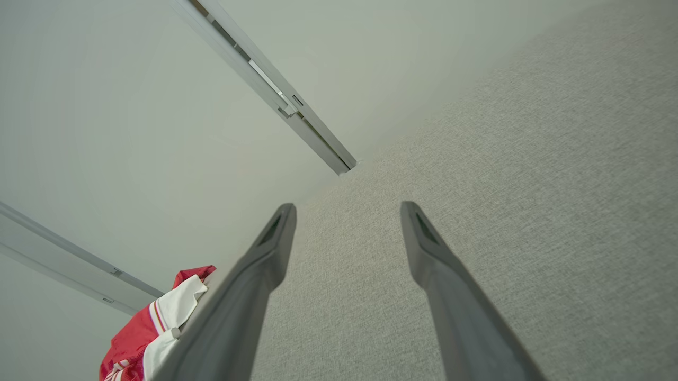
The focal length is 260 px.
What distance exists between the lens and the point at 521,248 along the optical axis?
0.185 meters

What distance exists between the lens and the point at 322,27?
1.979 ft

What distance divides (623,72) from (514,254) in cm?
21.2

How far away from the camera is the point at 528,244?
0.184 m

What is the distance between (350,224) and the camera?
338 millimetres

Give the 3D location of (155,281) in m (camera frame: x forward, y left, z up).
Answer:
(1.092, 0.773, -0.395)

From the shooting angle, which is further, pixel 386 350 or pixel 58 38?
pixel 58 38

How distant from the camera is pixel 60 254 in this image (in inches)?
36.58

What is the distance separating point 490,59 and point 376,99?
29.0cm

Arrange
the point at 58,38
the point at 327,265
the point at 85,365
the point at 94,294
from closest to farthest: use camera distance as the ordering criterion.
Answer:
the point at 327,265 → the point at 58,38 → the point at 85,365 → the point at 94,294

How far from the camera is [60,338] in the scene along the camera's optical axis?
80.6 centimetres

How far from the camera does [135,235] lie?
95.2cm

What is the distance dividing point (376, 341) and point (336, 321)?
0.050m

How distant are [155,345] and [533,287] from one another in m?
0.542

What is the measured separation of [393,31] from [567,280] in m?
0.620

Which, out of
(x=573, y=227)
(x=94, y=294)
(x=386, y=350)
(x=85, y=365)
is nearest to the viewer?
(x=573, y=227)

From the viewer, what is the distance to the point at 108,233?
3.108 ft

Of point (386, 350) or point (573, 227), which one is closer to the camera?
point (573, 227)

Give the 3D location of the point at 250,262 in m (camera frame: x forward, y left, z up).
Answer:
(0.079, 0.026, -0.022)

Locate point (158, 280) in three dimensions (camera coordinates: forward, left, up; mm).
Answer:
(1089, 759, -389)

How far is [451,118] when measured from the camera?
361mm

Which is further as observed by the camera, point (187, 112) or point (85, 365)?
point (85, 365)

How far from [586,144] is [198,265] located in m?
1.178
